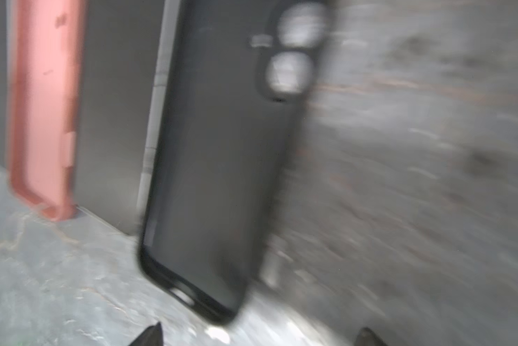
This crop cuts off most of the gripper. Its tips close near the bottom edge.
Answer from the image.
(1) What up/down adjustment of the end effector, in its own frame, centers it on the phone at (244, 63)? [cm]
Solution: 9.3 up
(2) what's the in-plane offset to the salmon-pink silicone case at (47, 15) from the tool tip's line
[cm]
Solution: 14.2 left; 12.3 up
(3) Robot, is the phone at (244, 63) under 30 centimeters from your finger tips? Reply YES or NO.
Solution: YES
